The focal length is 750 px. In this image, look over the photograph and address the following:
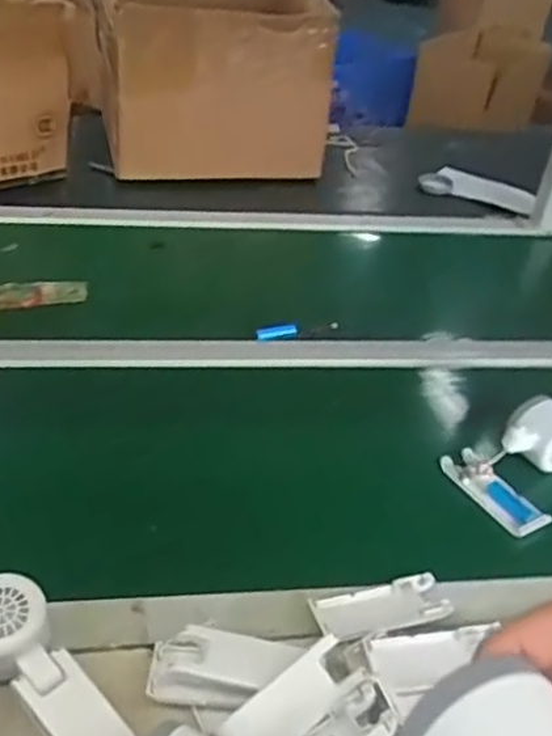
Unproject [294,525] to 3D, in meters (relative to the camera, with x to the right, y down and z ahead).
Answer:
(0.018, 0.153, 0.726)

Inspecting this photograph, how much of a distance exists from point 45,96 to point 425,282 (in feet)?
2.376

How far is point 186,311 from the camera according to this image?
1.126m

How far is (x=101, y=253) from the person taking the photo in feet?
3.522

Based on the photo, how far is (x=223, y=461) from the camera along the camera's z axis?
0.754 m

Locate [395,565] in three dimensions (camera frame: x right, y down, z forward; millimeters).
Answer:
(109, 181, 689)

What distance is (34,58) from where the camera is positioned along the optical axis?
1079mm

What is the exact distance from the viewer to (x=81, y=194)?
116.8 centimetres

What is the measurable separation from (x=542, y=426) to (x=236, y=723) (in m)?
0.422

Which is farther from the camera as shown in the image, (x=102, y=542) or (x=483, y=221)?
(x=483, y=221)

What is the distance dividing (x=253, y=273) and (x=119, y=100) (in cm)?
32.3

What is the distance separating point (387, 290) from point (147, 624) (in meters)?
1.022

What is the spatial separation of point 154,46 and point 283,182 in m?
0.296

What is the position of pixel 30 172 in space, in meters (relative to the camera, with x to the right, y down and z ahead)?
(-0.372, -0.297, 1.136)

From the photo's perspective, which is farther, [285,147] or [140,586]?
[285,147]

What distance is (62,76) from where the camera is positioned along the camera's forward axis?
3.677ft

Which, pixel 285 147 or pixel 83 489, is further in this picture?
pixel 285 147

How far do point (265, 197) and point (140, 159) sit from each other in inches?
8.52

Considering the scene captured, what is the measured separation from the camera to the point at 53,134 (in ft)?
3.741

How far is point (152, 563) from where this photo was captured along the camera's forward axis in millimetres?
748

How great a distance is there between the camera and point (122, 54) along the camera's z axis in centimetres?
109.1

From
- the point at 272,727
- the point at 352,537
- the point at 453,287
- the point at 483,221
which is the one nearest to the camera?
the point at 272,727

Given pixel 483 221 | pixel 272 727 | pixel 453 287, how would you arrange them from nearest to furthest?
pixel 272 727 → pixel 483 221 → pixel 453 287
